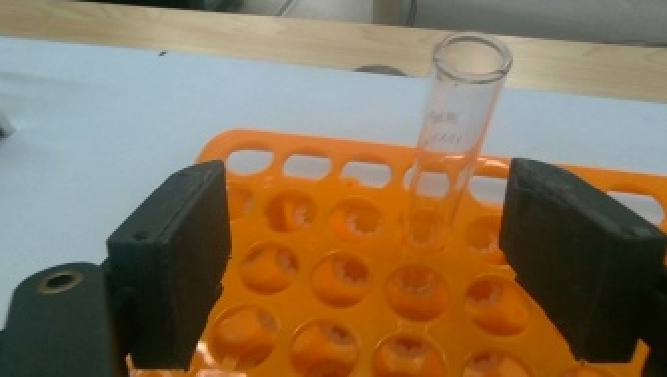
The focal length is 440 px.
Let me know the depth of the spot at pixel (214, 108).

The spot at pixel (214, 108) sits 26.6 centimeters from the camera.

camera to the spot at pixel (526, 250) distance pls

The spot at pixel (526, 250) is at a depth of 9.2 centimeters.

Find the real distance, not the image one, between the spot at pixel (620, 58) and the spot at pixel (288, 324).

The vector from the spot at pixel (620, 58) to the spot at pixel (288, 324) has a length of 32.9 centimeters.

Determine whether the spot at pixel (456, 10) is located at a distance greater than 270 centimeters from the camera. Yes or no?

no

